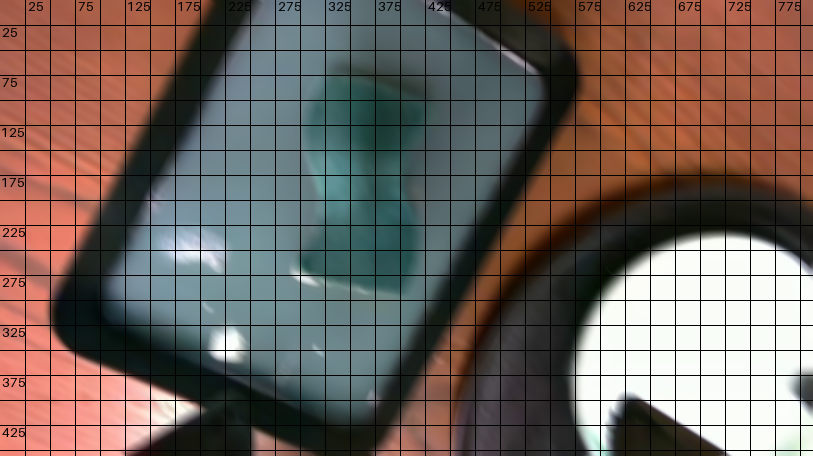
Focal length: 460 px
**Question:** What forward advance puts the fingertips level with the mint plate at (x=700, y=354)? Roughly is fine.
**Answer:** 19 cm

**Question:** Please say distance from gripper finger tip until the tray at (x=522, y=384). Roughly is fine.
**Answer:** 23 cm

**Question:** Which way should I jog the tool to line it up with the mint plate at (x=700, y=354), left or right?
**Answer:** right

